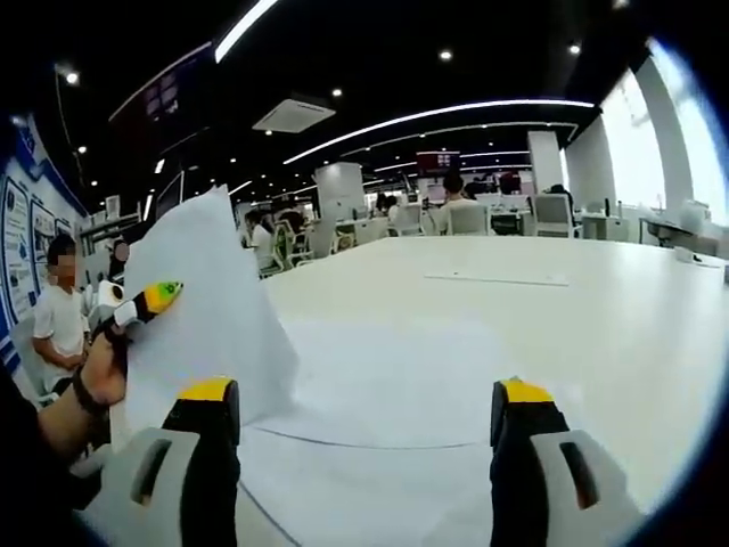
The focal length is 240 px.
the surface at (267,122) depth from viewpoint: 256.1 centimetres
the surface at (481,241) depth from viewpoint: 79.3 centimetres
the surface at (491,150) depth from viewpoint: 409.8 centimetres
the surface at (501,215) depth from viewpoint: 241.5 centimetres
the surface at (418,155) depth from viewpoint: 248.5 centimetres
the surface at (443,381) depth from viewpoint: 18.8 centimetres
